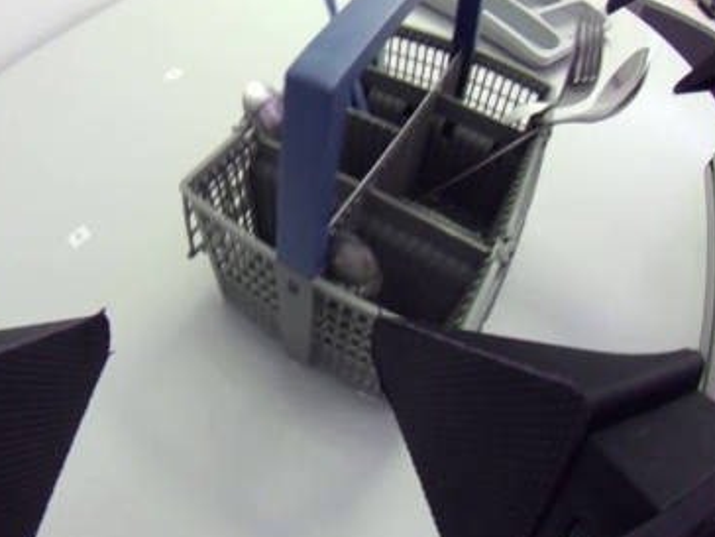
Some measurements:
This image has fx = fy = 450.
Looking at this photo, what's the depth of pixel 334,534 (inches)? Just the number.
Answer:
9.0
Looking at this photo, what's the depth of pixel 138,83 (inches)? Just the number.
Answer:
16.6
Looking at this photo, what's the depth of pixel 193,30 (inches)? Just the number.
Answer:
19.2
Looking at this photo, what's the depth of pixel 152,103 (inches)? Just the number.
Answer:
15.9
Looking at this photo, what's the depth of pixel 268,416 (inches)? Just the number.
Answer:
10.3
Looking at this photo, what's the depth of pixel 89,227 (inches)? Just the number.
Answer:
12.5
